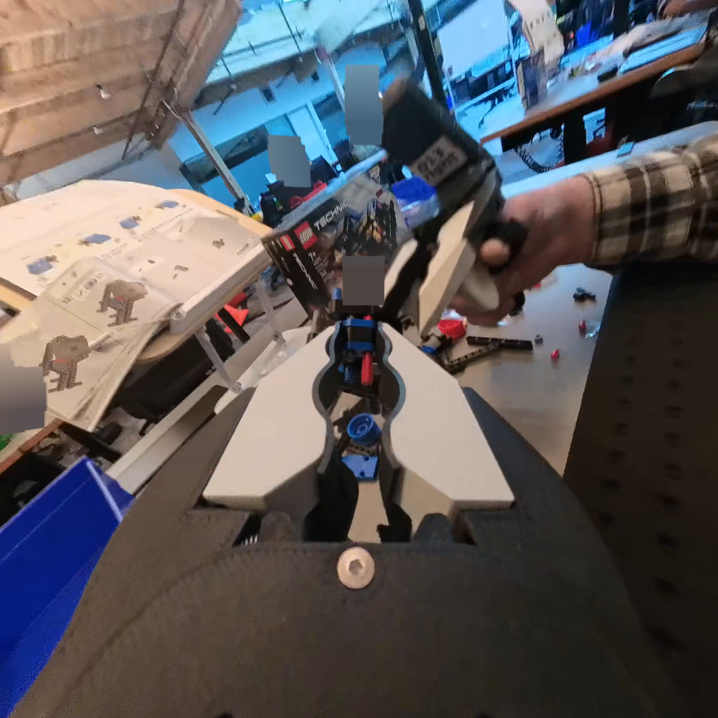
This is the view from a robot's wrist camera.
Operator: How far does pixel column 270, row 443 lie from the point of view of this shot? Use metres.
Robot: 0.075
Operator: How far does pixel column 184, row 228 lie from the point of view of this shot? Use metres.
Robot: 0.476
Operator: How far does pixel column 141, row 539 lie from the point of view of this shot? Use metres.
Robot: 0.056
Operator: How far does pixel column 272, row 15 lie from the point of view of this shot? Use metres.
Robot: 4.927
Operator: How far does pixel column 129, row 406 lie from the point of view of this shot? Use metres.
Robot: 1.280
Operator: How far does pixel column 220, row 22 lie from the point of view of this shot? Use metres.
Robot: 4.064
